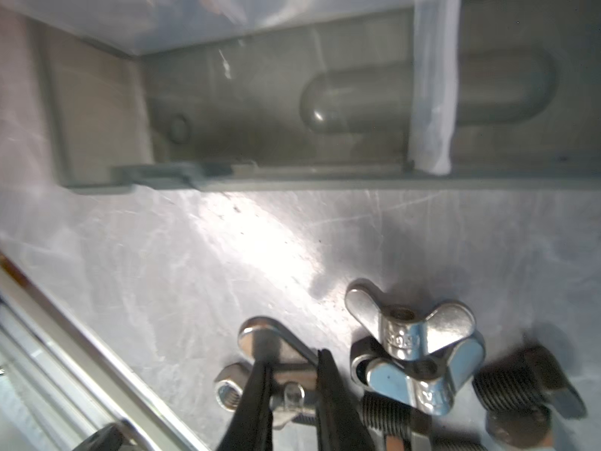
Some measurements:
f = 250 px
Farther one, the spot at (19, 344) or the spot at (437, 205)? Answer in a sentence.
I'd go with the spot at (19, 344).
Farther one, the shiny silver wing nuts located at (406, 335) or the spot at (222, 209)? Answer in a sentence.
I'd go with the spot at (222, 209).
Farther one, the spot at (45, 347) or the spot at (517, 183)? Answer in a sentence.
I'd go with the spot at (45, 347).
